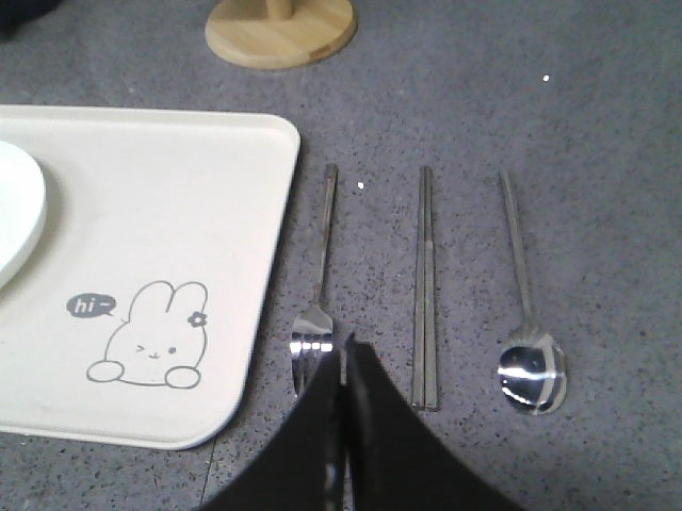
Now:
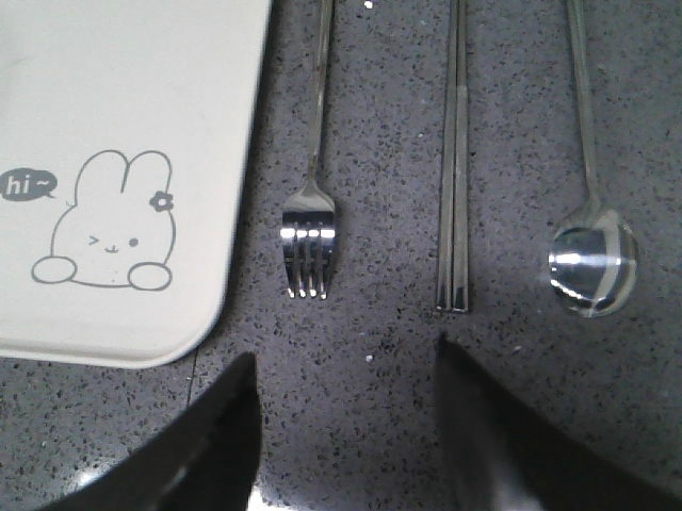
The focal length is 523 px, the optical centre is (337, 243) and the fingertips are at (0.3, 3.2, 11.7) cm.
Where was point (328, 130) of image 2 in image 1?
[329, 269]
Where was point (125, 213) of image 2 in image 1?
[167, 328]
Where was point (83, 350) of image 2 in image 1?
[123, 436]
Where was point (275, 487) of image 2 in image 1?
out of view
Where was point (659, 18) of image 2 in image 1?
[571, 199]
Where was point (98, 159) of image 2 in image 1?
[150, 287]
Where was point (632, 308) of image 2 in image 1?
[567, 409]
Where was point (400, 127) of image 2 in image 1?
[383, 268]
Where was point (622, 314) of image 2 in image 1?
[560, 414]
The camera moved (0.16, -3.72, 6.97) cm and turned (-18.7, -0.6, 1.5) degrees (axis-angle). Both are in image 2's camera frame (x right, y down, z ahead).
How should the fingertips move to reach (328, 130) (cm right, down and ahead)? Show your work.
Same point in image 1: (329, 269)
Lens distortion: small
Corrected for the turn = (329, 269) rotated by (18.7, 0.6, -1.5) degrees = (333, 95)
Shift in y = 95 − 130 = -35 px
Pixels from centre = 95 − 243 = -148 px
Depth = (focal length × move down − pixels from centre × move ahead) / shift = (523 × (-3.72) − (-148) × 6.97) / (-35) = (-1945.56 − (-1031.56)) / (-35) = -914 / (-35) = 26.1 cm
Right of the camera = (x − centre x) × depth / focal length = (328 − 337) × 26.1 / 523 = -0.4 cm
Down from the camera = (y − centre y) × depth / focal length = (130 − 243) × 26.1 / 523 = -5.6 cm
Offset = (right, down, depth) − fingertips = (-0.4, -5.6, 26.1) − (0.3, 3.2, 11.7) = (-0.7, -8.8, 14.4) cm
Would closing now pinch that exact spot? no
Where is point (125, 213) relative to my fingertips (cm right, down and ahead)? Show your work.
Same point in image 1: (167, 328)
Lens distortion: small
Corrected for the turn = (167, 328) rotated by (18.7, 0.6, -1.5) degrees = (173, 160)
Shift in y = 160 − 213 = -53 px
Pixels from centre = 160 − 243 = -83 px
Depth = (focal length × move down − pixels from centre × move ahead) / shift = (523 × (-3.72) − (-83) × 6.97) / (-53) = (-1945.56 − (-578.51)) / (-53) = -1367.05 / (-53) = 25.8 cm
Right of the camera = (x − centre x) × depth / focal length = (125 − 337) × 25.8 / 523 = -10.5 cm
Down from the camera = (y − centre y) × depth / focal length = (213 − 243) × 25.8 / 523 = -1.5 cm
Offset = (right, down, depth) − fingertips = (-10.5, -1.5, 25.8) − (0.3, 3.2, 11.7) = (-10.8, -4.7, 14.1) cm
Would closing now pinch that exact spot? no
